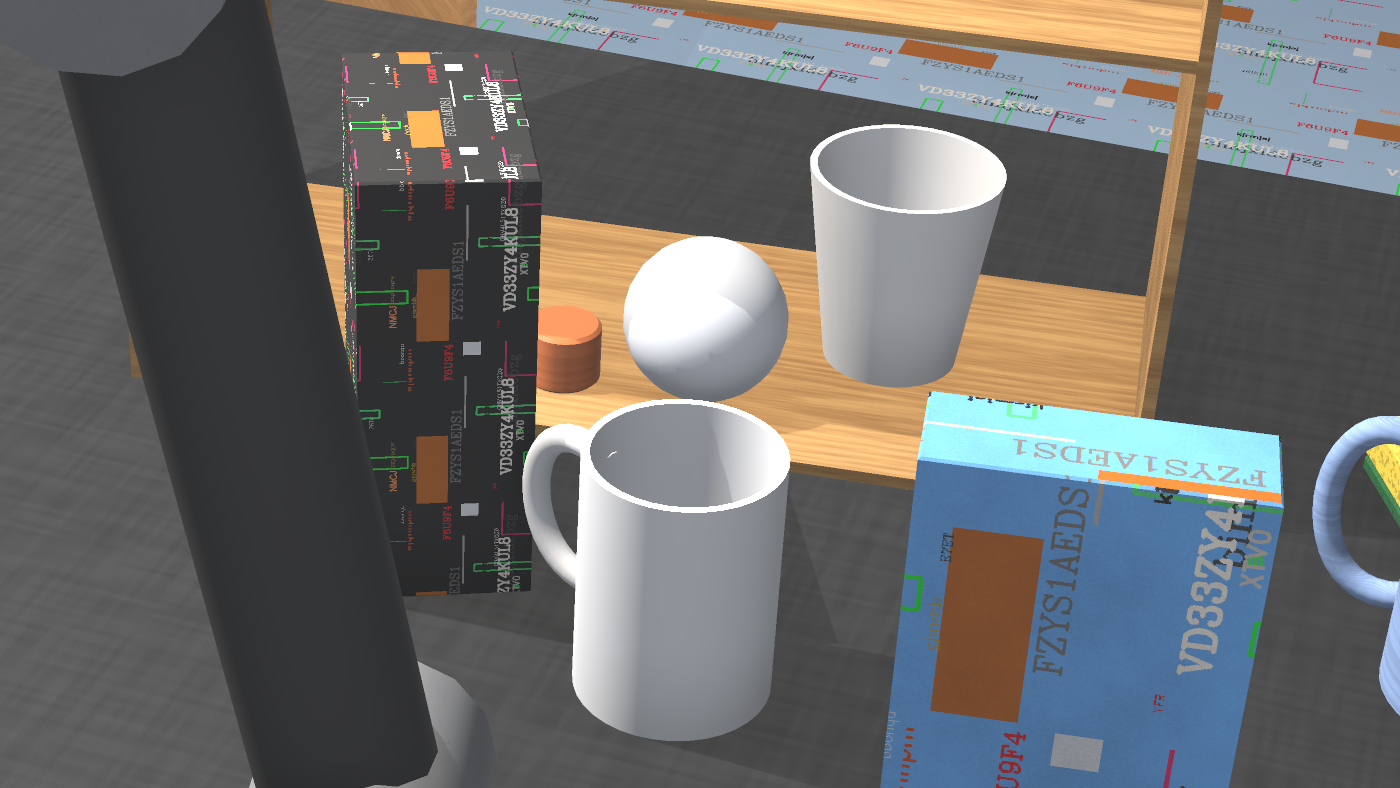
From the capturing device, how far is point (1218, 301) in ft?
4.051

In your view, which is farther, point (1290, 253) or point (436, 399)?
point (1290, 253)

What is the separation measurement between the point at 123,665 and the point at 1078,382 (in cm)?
41.8

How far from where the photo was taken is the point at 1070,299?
121.8 centimetres

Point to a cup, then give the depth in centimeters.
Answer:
(900,256), 110.4 centimeters

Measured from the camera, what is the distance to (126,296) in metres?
0.648

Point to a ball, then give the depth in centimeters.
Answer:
(705, 319), 108.5 centimeters

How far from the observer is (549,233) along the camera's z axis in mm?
1244

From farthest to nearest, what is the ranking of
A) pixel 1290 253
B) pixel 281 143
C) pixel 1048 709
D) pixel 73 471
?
pixel 1290 253
pixel 73 471
pixel 1048 709
pixel 281 143

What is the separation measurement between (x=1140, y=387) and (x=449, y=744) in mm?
452

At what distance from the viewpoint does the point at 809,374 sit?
1151 mm

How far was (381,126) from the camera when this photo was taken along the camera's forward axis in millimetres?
956

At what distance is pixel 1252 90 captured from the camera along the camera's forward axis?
3545 mm

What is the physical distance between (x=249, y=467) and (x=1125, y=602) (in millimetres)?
267

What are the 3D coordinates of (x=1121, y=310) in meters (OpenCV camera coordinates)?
(0.184, -0.036, 1.212)

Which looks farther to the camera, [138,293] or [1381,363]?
[1381,363]

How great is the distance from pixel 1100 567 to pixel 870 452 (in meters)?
0.320

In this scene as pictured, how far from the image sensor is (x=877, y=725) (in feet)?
3.154

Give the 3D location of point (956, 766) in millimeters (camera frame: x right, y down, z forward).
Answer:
(77, 112, 831)
